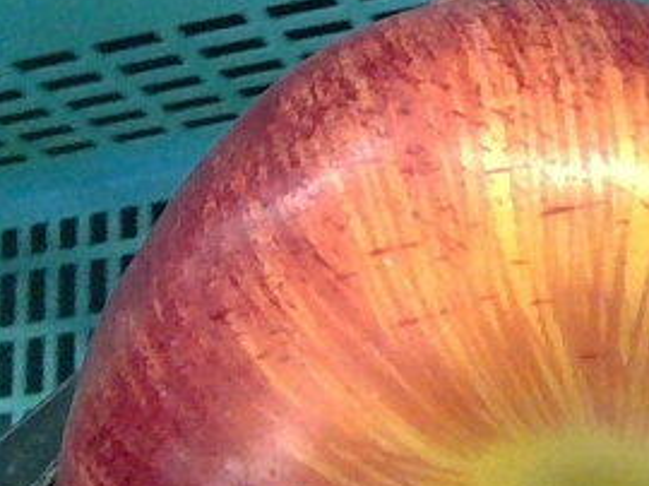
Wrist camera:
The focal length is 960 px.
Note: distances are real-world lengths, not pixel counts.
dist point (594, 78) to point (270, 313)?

Between point (594, 78) and point (270, 313), the distance is 2.6 centimeters.

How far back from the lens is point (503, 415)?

Point (503, 415) lies at roughly 6.2 centimeters from the camera.

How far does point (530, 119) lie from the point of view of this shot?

The estimated depth of point (530, 119) from the camera is 6.1 centimeters.

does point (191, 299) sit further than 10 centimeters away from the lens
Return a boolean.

False

